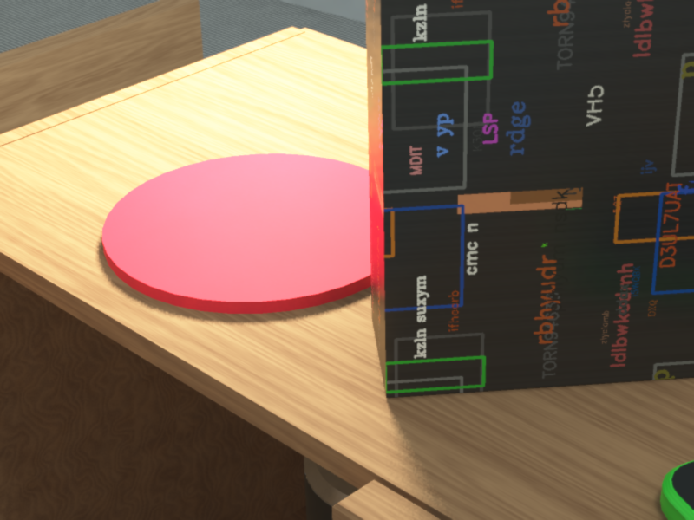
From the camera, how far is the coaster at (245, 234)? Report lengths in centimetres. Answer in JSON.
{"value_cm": 46}

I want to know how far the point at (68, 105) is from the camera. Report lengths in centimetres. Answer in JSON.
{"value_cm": 94}

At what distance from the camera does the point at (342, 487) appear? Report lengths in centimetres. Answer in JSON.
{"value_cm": 56}

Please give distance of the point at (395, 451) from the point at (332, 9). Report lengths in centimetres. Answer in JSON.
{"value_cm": 365}

